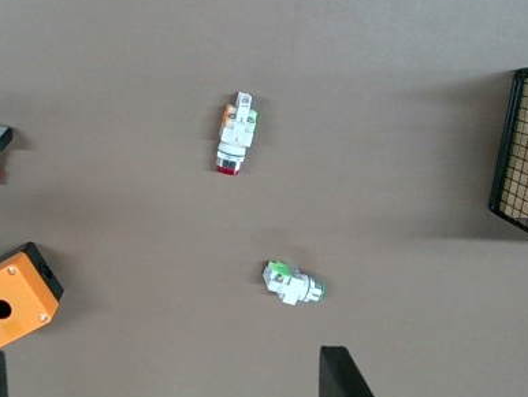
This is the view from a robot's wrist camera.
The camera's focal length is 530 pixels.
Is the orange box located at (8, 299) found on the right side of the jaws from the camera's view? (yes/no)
No
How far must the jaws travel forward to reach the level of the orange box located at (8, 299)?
35 cm
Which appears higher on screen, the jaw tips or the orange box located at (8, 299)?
The orange box located at (8, 299)
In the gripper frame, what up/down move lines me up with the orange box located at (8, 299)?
Down by 11 cm
